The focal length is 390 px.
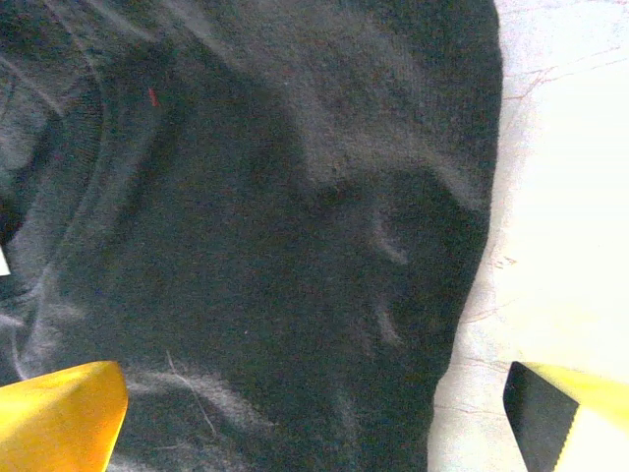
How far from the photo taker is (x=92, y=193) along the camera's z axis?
0.453 feet

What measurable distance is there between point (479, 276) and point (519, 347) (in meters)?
0.022

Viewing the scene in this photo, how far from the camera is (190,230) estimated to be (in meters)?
0.127

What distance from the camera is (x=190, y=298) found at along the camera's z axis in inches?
5.13

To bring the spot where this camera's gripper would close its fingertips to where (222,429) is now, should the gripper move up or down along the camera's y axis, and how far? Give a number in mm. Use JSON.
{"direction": "down", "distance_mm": 33}

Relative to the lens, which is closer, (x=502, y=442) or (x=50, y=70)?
(x=502, y=442)

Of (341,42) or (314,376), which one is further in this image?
(314,376)

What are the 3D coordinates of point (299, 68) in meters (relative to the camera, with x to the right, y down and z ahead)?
(-0.003, -0.044, 0.101)

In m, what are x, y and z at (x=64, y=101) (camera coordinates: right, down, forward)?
(-0.087, -0.048, 0.135)

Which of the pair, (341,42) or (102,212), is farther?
(102,212)

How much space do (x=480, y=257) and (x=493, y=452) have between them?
60mm

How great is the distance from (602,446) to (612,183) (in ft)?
0.177

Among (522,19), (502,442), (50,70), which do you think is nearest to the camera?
(522,19)

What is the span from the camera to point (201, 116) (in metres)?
0.116

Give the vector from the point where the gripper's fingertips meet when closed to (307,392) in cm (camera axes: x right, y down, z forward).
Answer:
(-0.2, 1.5, 3.1)

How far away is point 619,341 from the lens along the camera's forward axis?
9.1 cm

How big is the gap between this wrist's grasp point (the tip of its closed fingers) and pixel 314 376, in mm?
30

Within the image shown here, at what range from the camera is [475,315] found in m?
0.103

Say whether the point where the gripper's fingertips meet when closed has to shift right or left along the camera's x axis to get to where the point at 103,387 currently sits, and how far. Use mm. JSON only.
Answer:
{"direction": "left", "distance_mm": 47}

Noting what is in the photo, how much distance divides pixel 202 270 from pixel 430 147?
0.263 ft

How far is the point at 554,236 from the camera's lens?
9.1cm

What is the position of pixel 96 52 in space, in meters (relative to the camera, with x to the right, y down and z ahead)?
(-0.070, -0.060, 0.125)

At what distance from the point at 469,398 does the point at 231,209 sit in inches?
3.51

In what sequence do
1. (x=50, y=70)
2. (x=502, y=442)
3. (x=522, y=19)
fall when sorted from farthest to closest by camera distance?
(x=50, y=70), (x=502, y=442), (x=522, y=19)

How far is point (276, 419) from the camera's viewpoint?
12.8cm

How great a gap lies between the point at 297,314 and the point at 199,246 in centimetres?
3.9

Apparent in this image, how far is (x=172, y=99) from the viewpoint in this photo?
0.118 metres
